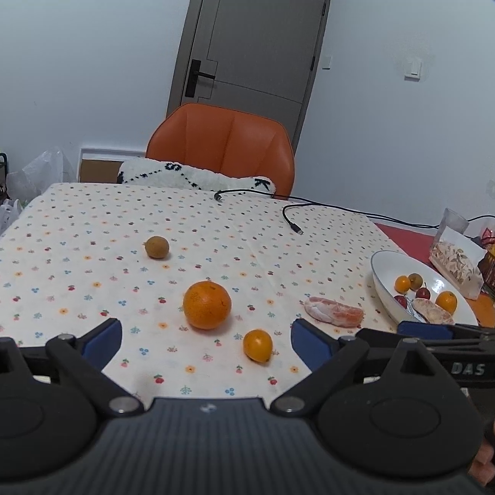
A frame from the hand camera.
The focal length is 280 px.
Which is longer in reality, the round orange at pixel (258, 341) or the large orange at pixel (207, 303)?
large orange
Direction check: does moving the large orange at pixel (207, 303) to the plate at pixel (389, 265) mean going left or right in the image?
right
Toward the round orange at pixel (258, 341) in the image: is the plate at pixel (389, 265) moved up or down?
down
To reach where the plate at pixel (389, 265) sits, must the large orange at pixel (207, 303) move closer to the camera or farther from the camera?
farther
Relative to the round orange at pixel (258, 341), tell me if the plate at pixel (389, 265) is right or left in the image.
right
